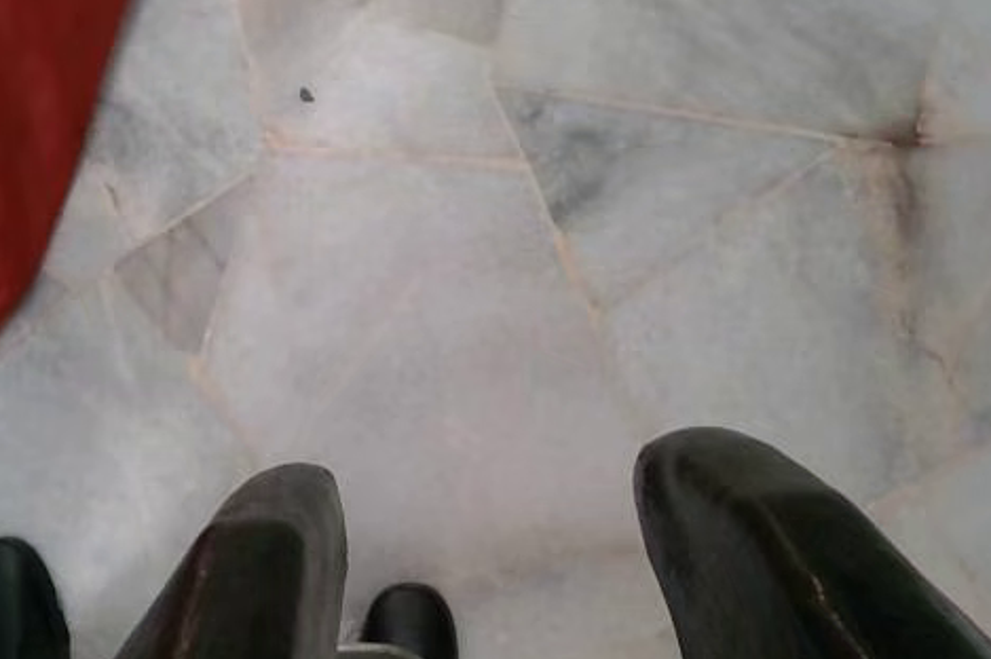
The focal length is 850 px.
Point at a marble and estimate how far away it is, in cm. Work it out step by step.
Location: (810, 39)
Opposite edges: (499, 40), (935, 40)
Size in the image = 935 − 499 = 436 px
True size ≈ 32.6 cm
Distance = focal length × true size / size in the image = 850 × 32.6 / 436 = 63.6 cm
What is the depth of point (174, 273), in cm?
67.0
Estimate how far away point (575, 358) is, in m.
0.648
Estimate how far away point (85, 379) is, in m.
0.674
